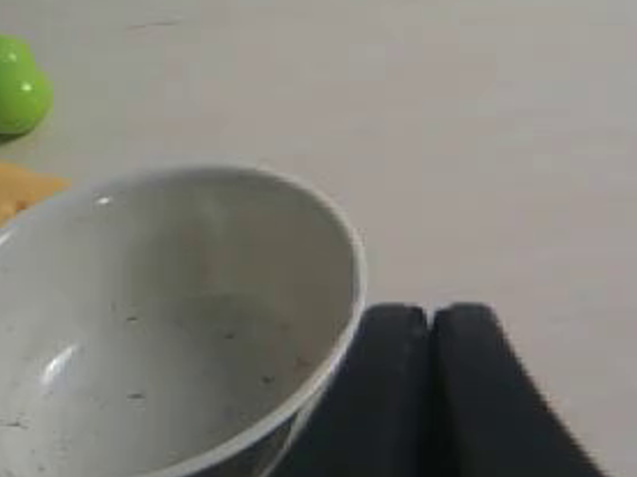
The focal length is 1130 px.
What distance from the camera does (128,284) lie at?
0.384 metres

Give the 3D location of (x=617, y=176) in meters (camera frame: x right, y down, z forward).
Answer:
(0.111, -0.022, 0.418)

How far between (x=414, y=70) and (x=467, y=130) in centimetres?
5.5

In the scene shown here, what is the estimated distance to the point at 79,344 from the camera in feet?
1.242

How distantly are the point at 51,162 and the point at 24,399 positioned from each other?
148mm

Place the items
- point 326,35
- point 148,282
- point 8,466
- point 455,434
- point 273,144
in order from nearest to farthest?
point 455,434 → point 8,466 → point 148,282 → point 273,144 → point 326,35

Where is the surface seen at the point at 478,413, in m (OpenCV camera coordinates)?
(0.013, 0.014, 0.095)

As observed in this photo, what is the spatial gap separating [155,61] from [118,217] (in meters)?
0.183

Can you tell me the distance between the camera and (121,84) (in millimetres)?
531

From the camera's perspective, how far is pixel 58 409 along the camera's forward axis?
364 millimetres

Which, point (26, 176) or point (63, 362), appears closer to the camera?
point (63, 362)

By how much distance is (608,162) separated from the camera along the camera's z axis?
0.426m

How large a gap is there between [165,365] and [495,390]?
0.282 metres

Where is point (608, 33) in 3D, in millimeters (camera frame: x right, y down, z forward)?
(130, -91, 496)

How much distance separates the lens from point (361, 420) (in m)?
0.094

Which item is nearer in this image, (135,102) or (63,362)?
(63,362)

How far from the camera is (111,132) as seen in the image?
1.629ft

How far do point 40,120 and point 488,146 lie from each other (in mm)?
198

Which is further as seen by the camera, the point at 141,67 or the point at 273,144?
the point at 141,67

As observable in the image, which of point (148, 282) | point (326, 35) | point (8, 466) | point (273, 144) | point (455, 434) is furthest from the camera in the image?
point (326, 35)

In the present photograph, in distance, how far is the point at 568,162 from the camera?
430mm

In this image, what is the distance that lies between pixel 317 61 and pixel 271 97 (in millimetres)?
35

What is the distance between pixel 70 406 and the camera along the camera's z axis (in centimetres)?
36.5
